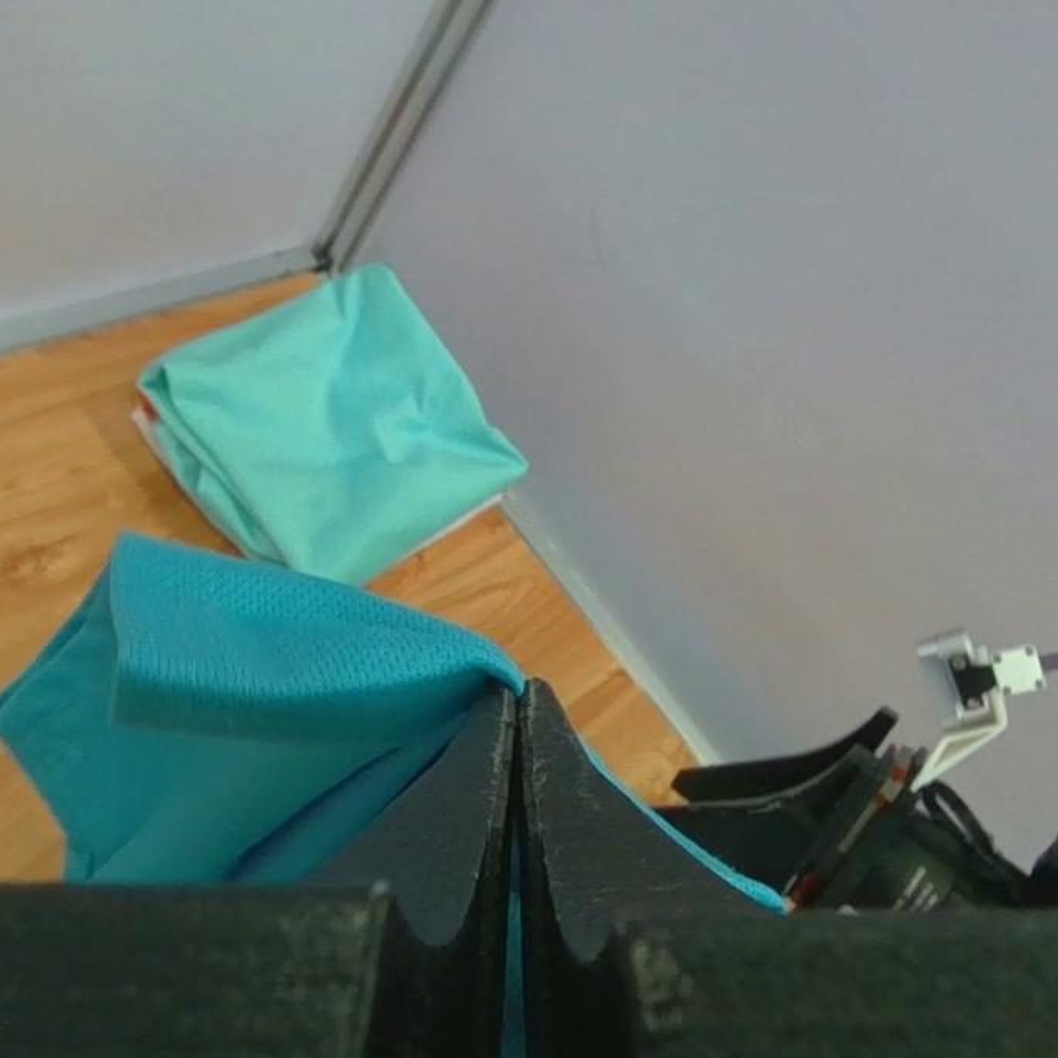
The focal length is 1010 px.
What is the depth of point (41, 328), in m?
0.724
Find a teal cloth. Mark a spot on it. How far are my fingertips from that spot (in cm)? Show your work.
Where the fingertips would meet: at (517, 698), depth ≈ 14.9 cm
Teal cloth: at (331, 445), depth ≈ 72.2 cm
Ahead = object depth - fingertip depth = 72.2 - 14.9 = 57.3 cm
Right of the fingertips ≈ -13.5 cm
Down from the fingertips ≈ -10.8 cm
Straight-line distance = √(ahead² + right² + down²) = √(57.3² + (-13.5)² + (-10.8)²) = 59.9 cm
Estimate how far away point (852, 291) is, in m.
0.671
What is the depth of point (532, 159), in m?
0.779
